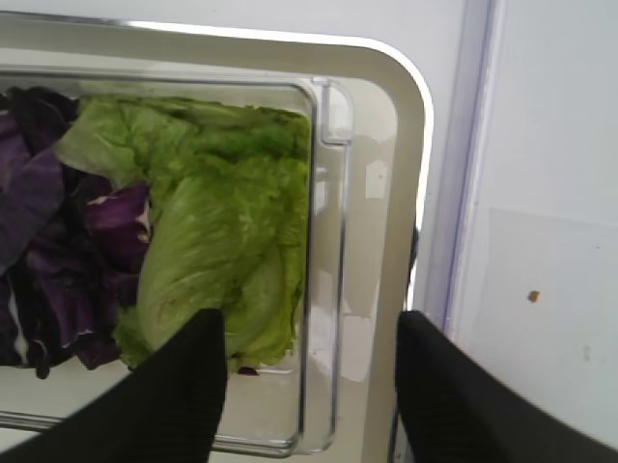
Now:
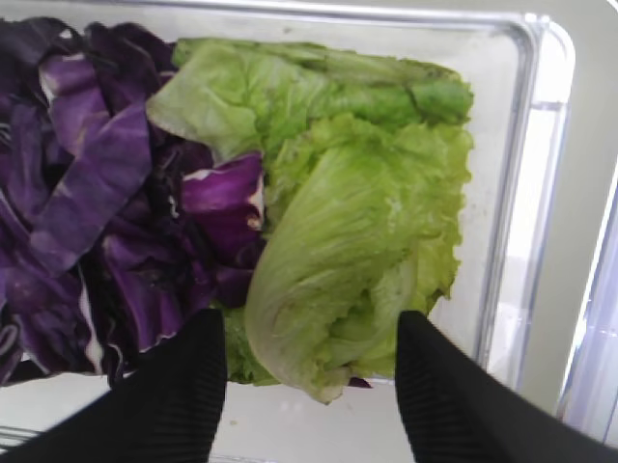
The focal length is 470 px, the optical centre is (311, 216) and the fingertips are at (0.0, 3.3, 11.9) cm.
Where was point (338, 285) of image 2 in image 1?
[208, 284]
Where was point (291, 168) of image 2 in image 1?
[157, 192]
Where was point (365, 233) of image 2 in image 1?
[222, 242]
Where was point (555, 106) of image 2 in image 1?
[343, 142]
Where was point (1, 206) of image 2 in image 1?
out of view
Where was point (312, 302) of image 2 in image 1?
[189, 299]
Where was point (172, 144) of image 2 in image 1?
[79, 177]
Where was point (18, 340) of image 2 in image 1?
out of view
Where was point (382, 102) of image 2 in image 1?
[233, 141]
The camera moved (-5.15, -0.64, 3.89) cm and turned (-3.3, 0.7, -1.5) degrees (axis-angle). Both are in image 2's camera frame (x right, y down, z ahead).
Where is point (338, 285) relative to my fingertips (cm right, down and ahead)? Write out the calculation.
In image 1: (208, 284)
Lens distortion: small
With the camera's turn undone = (208, 284) rotated by (3.3, -0.7, 1.5) degrees = (201, 254)
Shift in x = 201 - 338 = -137 px
Pixels from centre = 201 - 311 = -110 px
Depth = (focal length * move right - pixels from centre * move ahead) / shift = (470 * (-5.15) - (-110) * 3.89) / (-137) = (-2420.5 - (-427.9)) / (-137) = -1992.6 / (-137) = 14.5 cm
Right of the camera = (x - centre x) * depth / focal length = (338 - 311) * 14.5 / 470 = 0.8 cm
Down from the camera = (y - centre y) * depth / focal length = (285 - 216) * 14.5 / 470 = 2.1 cm
Offset = (right, down, depth) - fingertips = (0.8, 2.1, 14.5) - (0.0, 3.3, 11.9) = (0.8, -1.2, 2.6) cm
Between the fingers? no
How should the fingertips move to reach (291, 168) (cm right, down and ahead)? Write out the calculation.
In image 1: (157, 192)
Lens distortion: small
With the camera's turn undone = (157, 192) rotated by (3.3, -0.7, 1.5) degrees = (151, 160)
Shift in x = 151 - 291 = -140 px
Pixels from centre = 151 - 311 = -160 px
Depth = (focal length * move right - pixels from centre * move ahead) / shift = (470 * (-5.15) - (-160) * 3.89) / (-140) = (-2420.5 - (-622.4)) / (-140) = -1798.1 / (-140) = 12.8 cm
Right of the camera = (x - centre x) * depth / focal length = (291 - 311) * 12.8 / 470 = -0.5 cm
Down from the camera = (y - centre y) * depth / focal length = (168 - 216) * 12.8 / 470 = -1.3 cm
Offset = (right, down, depth) - fingertips = (-0.5, -1.3, 12.8) - (0.0, 3.3, 11.9) = (-0.5, -4.6, 0.9) cm
Between the fingers? no
